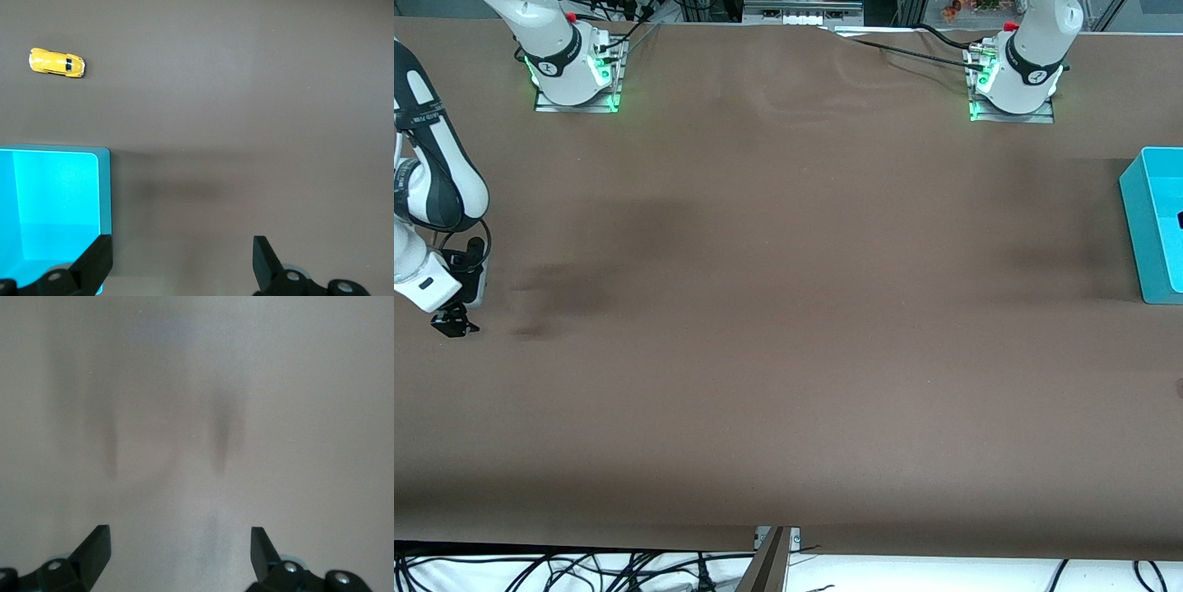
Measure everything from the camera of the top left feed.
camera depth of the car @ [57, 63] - 19 inches
